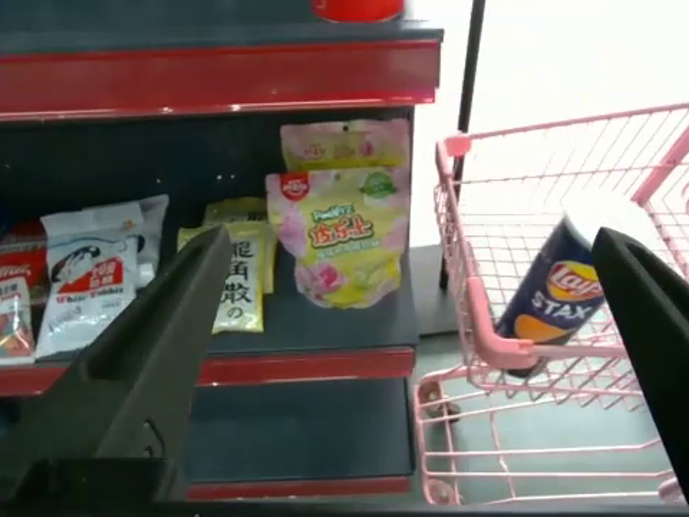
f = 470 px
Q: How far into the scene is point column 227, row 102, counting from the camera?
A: 318 millimeters.
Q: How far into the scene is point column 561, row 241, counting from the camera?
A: 353 millimeters.
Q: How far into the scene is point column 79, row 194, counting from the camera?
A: 795 millimeters.
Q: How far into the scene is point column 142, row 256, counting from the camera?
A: 712 millimeters.
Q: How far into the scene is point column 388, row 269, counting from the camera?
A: 635 millimeters.
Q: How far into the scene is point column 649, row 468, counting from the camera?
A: 985 millimeters.
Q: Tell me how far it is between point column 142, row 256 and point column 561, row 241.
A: 588 millimeters.
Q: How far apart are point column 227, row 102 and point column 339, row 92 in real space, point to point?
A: 75 millimeters.
